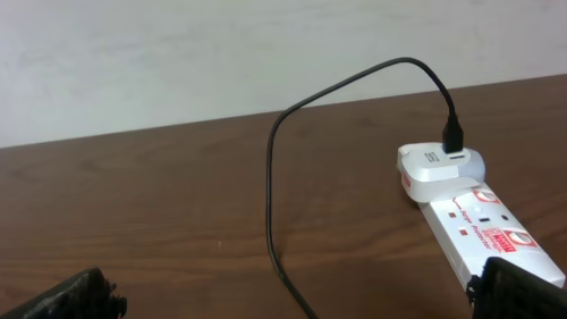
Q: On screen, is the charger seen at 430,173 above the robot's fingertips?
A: yes
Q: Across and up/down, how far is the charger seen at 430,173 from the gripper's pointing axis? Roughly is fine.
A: 13 centimetres right and 7 centimetres down
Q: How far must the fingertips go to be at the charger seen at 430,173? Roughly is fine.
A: 26 centimetres
